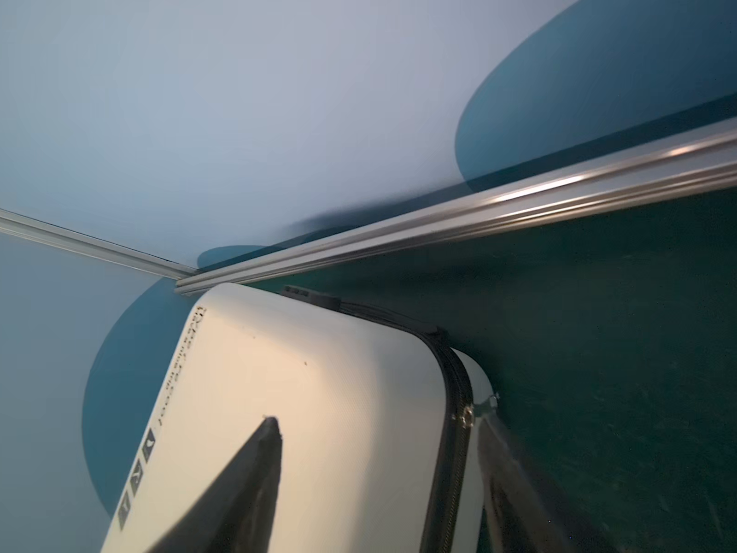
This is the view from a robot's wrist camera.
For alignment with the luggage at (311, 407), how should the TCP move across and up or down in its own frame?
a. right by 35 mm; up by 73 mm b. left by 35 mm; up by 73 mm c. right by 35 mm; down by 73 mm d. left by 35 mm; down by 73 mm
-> d
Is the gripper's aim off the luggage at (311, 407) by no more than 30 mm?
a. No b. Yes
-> a
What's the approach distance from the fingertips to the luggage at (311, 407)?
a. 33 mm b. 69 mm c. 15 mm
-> b
